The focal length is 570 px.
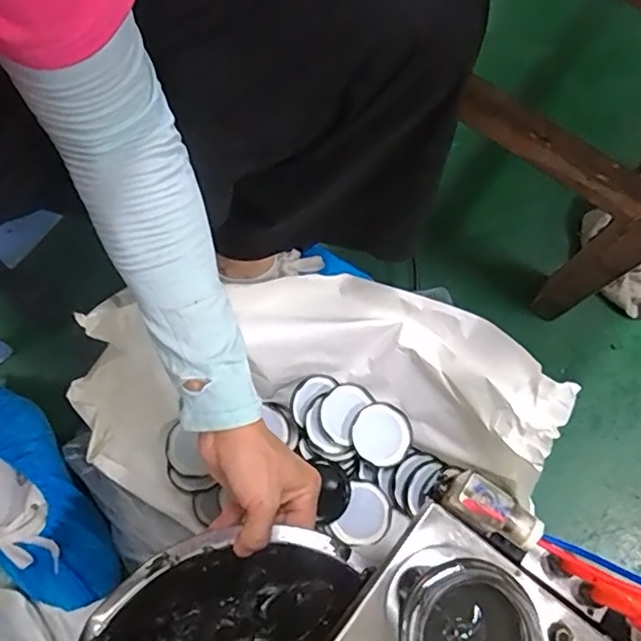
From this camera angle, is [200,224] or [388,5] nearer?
[388,5]

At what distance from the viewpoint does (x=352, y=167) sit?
0.341 meters

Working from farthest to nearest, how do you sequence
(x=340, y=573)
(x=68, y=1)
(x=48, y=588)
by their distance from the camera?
(x=48, y=588), (x=340, y=573), (x=68, y=1)

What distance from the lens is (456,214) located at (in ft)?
2.348

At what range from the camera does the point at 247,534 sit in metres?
0.379

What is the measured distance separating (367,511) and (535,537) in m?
0.288

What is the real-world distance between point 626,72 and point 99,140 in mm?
696

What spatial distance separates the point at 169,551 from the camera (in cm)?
39.8

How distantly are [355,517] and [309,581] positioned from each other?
0.463 ft

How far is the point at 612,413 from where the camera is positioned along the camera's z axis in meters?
0.658

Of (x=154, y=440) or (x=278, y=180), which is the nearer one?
(x=278, y=180)

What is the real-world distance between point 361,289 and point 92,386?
0.998ft

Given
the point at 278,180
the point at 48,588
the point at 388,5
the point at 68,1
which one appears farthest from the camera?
the point at 48,588

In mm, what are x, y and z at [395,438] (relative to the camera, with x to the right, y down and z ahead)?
(78, 124, 600)

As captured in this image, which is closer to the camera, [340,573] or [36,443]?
[340,573]

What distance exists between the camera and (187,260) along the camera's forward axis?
36.5 centimetres

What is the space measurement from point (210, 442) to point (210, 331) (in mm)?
78

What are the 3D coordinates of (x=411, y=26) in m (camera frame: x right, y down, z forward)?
(0.044, -0.141, 0.276)

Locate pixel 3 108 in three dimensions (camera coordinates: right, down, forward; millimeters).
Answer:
(-185, -124, 334)

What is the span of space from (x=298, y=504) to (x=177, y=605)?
132 millimetres

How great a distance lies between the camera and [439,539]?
1.078ft

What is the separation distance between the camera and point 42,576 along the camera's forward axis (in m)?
0.545

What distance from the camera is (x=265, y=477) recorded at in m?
0.372
